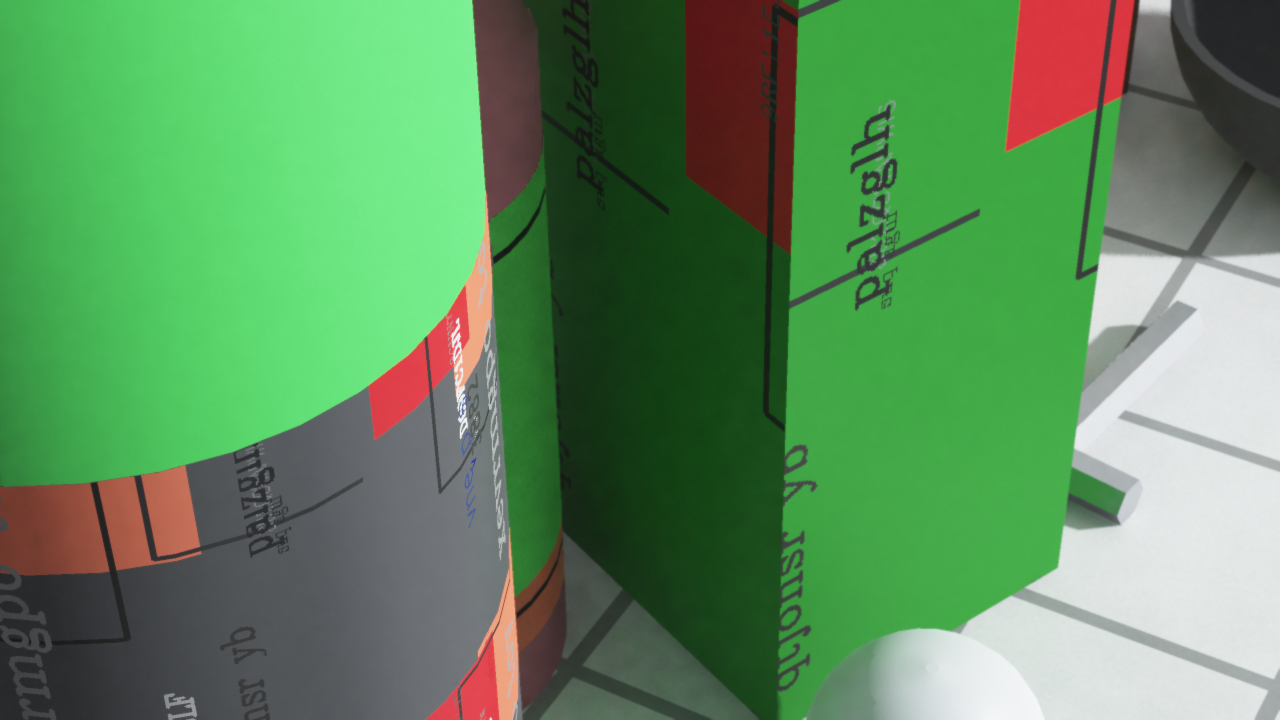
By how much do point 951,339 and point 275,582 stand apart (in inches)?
6.27

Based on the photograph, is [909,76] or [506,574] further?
[909,76]

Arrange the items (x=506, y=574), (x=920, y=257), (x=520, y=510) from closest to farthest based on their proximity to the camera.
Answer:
(x=506, y=574)
(x=920, y=257)
(x=520, y=510)

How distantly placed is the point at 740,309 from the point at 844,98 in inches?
1.71

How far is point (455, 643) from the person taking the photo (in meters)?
0.290

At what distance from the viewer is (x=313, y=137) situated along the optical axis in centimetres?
23.1

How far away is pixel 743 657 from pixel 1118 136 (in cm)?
19.8

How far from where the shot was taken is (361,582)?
0.268 m

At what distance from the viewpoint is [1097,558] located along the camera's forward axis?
452 millimetres

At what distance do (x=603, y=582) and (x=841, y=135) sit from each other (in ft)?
0.435

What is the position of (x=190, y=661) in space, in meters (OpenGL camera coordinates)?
(-0.049, -0.033, -0.261)

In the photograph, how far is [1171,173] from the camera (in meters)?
0.547

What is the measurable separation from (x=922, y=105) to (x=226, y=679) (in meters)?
0.143

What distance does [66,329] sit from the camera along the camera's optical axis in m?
0.230

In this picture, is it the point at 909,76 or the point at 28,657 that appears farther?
the point at 909,76

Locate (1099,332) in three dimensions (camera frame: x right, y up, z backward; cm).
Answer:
(9.6, 0.6, -50.3)

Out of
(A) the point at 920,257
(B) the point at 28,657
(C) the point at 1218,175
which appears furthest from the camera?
(C) the point at 1218,175

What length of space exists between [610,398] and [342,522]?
0.161 m

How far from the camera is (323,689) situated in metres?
0.273

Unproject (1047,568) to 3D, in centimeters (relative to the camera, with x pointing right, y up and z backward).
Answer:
(7.5, -3.9, -44.6)

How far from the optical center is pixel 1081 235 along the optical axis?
39.6 cm

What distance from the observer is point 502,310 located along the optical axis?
0.368 metres

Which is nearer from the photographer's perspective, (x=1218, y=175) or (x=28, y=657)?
(x=28, y=657)
